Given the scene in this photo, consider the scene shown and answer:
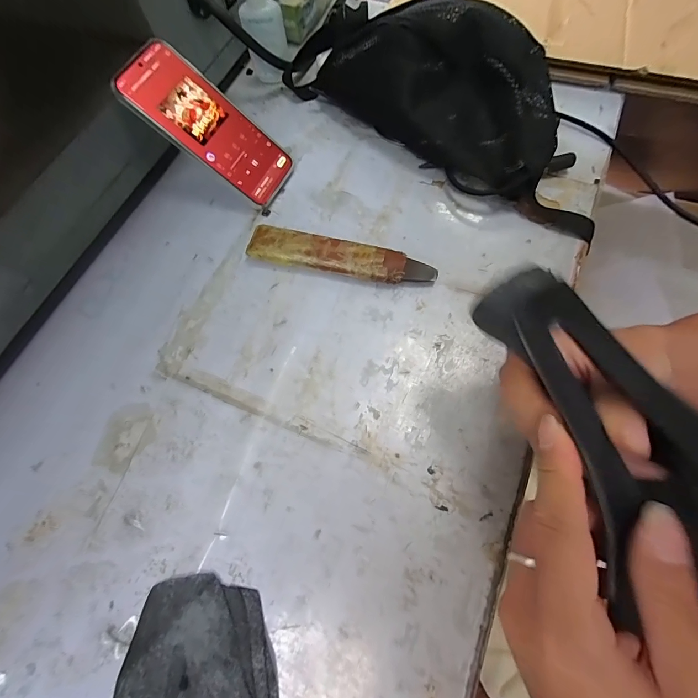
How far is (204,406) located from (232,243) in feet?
0.582

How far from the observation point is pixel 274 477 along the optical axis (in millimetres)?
284

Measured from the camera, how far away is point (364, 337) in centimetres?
32.3

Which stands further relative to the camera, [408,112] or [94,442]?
[408,112]

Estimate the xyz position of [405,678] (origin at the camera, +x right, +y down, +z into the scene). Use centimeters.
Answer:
(4.0, 23.1, 23.9)

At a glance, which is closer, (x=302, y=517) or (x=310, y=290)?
(x=302, y=517)

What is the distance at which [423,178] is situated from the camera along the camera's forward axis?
0.382m

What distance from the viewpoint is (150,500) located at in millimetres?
282

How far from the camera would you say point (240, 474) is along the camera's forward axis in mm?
286

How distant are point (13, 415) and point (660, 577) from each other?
472 mm

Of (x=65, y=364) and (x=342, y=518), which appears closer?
(x=342, y=518)

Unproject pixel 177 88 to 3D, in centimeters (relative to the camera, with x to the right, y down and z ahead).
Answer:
(-16.7, -25.3, 33.1)

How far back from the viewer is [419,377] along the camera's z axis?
30.8 centimetres

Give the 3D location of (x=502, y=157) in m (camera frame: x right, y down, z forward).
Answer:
(0.151, -0.189, 0.336)

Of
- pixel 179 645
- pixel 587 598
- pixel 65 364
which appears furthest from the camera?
pixel 65 364

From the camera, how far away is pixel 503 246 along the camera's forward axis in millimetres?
348

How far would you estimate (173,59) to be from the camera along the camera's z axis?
33.3cm

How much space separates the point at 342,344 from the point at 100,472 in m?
0.235

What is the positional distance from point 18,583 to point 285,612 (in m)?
0.208

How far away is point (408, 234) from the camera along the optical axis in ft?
1.174

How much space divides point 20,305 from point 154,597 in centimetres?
28.1

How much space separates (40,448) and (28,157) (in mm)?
250

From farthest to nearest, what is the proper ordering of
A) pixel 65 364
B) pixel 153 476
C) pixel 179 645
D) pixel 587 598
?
pixel 65 364 > pixel 153 476 > pixel 179 645 > pixel 587 598
